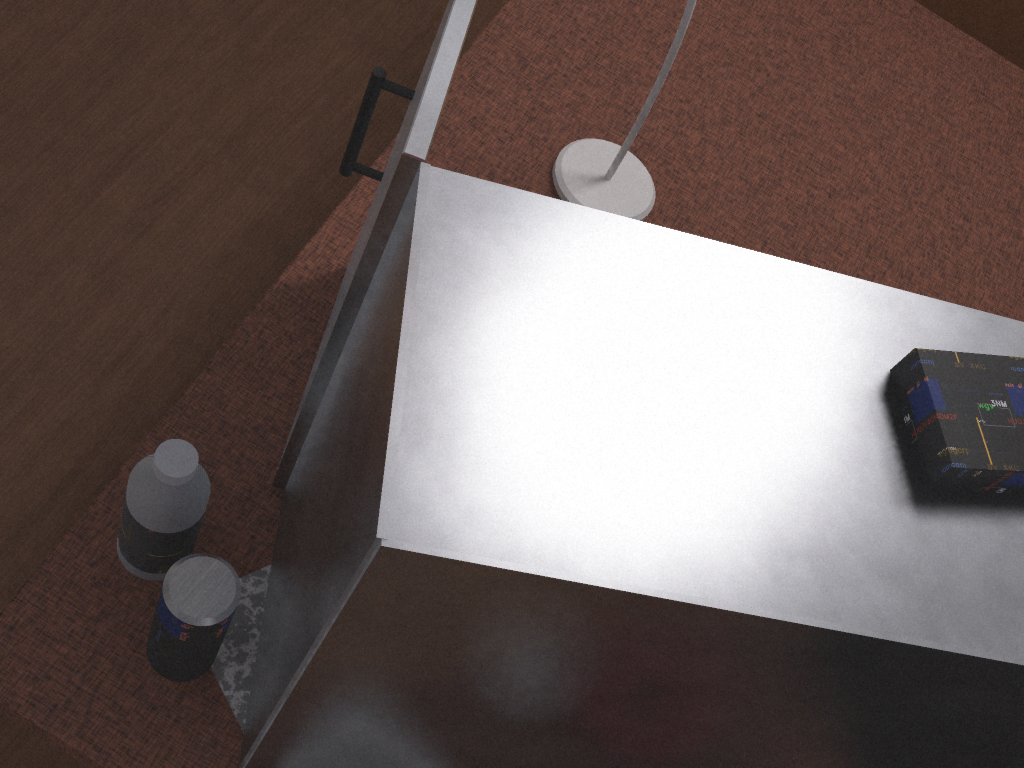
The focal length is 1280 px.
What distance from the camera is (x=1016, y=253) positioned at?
1.543m

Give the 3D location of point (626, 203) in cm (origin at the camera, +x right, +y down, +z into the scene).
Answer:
(12.1, -19.0, 134.9)

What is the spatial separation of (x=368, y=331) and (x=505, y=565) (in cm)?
22.1

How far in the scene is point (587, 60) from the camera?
146.6cm

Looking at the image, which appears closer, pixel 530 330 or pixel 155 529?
pixel 530 330

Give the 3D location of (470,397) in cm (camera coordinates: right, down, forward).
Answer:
(-2.1, 0.7, 65.1)

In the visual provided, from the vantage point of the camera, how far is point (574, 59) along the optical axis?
1460 mm

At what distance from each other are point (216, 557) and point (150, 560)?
10.5 centimetres

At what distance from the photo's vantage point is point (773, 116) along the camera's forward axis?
1.523 m

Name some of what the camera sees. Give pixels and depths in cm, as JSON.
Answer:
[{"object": "bottle", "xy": [162, 510], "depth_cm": 90.8}]

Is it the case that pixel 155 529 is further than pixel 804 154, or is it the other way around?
pixel 804 154

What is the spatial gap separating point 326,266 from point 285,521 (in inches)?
11.64

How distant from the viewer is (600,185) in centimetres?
134.9

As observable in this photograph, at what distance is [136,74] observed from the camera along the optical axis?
2.257 m

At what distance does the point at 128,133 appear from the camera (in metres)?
2.189

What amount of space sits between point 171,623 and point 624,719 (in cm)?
31.8

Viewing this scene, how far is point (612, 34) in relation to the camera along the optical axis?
1.502 metres
